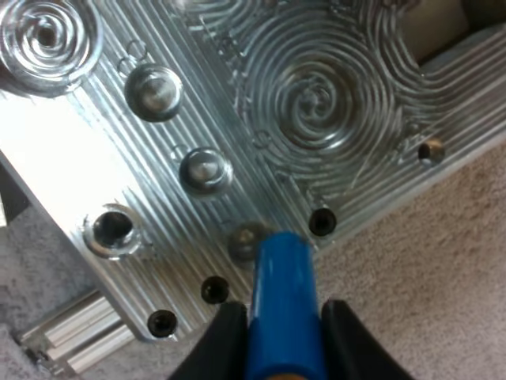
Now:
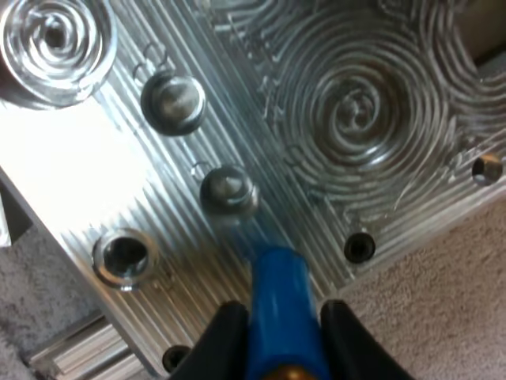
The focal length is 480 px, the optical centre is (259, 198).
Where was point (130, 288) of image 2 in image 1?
[118, 258]
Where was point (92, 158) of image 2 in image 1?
[82, 142]
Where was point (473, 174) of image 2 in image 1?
[420, 158]
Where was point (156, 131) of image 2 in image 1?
[138, 117]
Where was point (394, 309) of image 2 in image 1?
[361, 288]
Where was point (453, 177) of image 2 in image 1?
[401, 160]
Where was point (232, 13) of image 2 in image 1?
[204, 15]
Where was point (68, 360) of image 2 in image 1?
[59, 334]
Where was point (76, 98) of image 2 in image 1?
[66, 90]
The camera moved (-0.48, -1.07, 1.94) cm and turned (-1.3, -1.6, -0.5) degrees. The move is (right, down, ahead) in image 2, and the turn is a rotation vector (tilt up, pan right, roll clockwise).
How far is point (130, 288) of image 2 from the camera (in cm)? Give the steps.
In image 1: (118, 258)
Lens distortion: small
Corrected for the turn = (118, 258) rotated by (1.3, 1.6, 0.5) degrees = (132, 245)
Shift in y = 245 - 288 = -43 px
Pixels from centre = 245 - 198 = 47 px
Depth = (focal length · move down - pixels from centre · move ahead) / shift = (480 · (-1.07) - 47 · 1.94) / (-43) = (-513.6 - 91.18) / (-43) = -604.78 / (-43) = 14.1 cm
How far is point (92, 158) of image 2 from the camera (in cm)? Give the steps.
In image 1: (82, 142)
Lens distortion: small
Corrected for the turn = (82, 142) rotated by (1.3, 1.6, 0.5) degrees = (97, 130)
Shift in y = 130 - 158 = -28 px
Pixels from centre = 130 - 198 = -68 px
Depth = (focal length · move down - pixels from centre · move ahead) / shift = (480 · (-1.07) - (-68) · 1.94) / (-28) = (-513.6 - (-131.92)) / (-28) = -381.68 / (-28) = 13.6 cm
